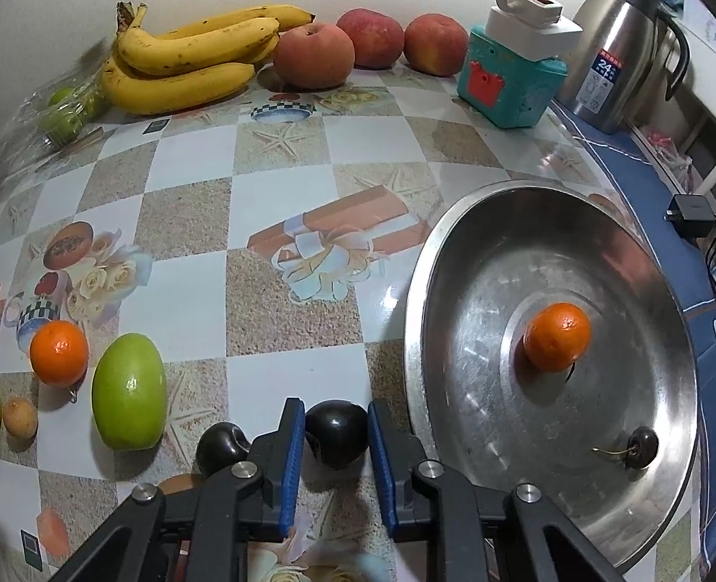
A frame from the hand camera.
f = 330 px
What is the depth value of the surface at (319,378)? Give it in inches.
5.7 in
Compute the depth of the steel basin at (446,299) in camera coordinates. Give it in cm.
15.0 cm
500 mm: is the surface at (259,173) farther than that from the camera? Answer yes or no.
no
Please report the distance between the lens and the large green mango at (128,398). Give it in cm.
10.1 cm
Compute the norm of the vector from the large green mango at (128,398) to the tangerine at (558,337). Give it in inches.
7.4 in
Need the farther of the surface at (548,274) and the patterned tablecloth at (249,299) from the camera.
the surface at (548,274)
